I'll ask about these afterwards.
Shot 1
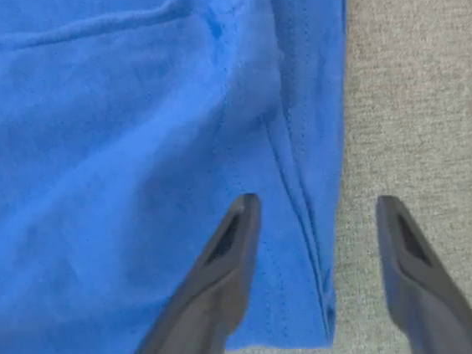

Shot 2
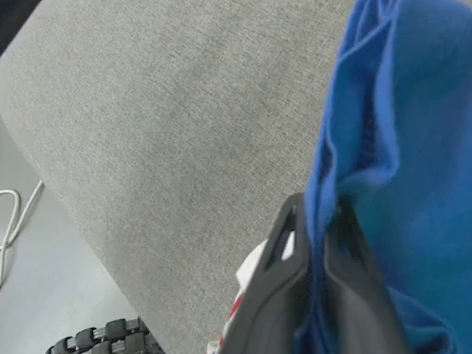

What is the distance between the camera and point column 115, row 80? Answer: 29.6 cm
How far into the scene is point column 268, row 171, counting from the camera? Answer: 20.7 cm
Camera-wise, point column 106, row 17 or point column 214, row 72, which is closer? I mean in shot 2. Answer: point column 214, row 72
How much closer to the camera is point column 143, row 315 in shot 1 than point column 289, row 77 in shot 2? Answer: 6.8 cm
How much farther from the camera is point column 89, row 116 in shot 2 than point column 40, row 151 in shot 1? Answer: 16.4 cm
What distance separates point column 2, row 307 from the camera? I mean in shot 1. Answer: 13.8 cm
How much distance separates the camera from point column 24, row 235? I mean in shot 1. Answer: 13.8 cm
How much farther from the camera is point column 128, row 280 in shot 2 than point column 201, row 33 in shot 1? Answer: 11.8 cm
